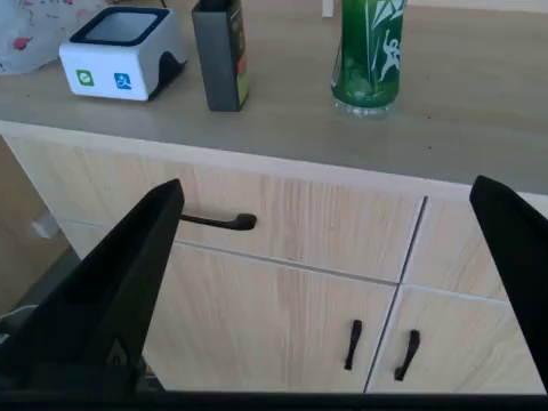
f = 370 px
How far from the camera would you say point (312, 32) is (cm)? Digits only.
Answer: 55.9
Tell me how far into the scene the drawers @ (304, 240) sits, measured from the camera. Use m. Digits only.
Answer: 0.400
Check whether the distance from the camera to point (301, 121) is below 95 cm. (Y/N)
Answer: Y
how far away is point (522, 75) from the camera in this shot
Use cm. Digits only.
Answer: 43.0
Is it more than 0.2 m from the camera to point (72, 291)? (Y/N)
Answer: N
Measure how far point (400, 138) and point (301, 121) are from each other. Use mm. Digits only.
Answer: 100
